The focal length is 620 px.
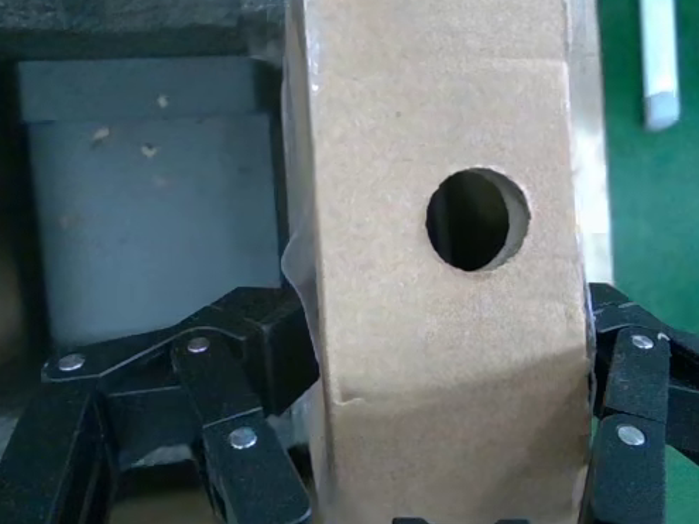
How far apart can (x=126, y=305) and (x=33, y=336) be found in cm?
7.8

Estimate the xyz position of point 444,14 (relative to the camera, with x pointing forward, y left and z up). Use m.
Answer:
(0.111, -0.017, 0.045)

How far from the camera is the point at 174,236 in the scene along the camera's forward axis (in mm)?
464

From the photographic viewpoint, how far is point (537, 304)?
116 mm

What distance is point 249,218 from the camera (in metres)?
0.466

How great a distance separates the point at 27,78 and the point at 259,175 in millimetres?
162

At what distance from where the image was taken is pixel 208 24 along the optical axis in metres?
0.359

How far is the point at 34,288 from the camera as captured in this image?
1.555 feet

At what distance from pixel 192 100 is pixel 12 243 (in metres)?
0.175

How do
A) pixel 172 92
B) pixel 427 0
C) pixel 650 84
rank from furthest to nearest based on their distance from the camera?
pixel 650 84, pixel 172 92, pixel 427 0

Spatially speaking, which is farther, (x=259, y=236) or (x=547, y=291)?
(x=259, y=236)

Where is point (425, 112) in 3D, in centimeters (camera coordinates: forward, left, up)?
(11.1, -1.4, 2.7)

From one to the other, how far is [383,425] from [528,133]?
0.061 m

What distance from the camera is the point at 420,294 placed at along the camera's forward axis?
4.48 inches

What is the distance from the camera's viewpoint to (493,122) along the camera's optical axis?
11.2 centimetres

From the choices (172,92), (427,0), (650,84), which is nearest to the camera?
(427,0)

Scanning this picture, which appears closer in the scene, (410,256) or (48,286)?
(410,256)

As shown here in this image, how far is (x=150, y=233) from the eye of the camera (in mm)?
461

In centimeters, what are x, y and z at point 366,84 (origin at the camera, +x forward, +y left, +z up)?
(11.0, -0.3, 3.2)

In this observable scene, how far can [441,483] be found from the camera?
11.8 cm

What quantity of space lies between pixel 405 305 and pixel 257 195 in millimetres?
363

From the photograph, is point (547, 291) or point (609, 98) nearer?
point (547, 291)

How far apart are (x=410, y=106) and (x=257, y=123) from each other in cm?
35.9
